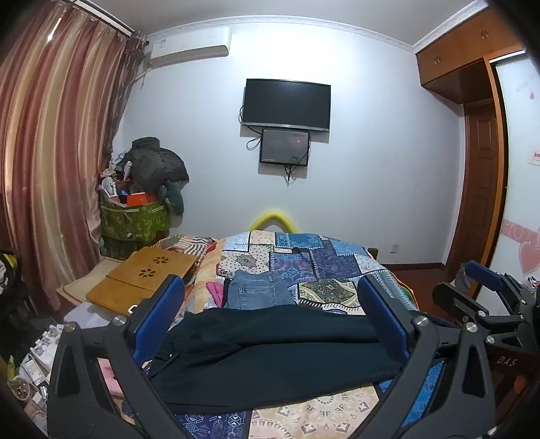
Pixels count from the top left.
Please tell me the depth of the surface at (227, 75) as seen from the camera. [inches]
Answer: 59.9 inches
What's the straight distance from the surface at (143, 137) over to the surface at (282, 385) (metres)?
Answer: 2.201 metres
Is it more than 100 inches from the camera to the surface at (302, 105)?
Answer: no
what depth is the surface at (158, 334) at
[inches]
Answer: 3.0 inches
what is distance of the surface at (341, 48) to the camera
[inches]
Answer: 54.7 inches
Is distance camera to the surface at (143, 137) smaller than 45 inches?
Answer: no
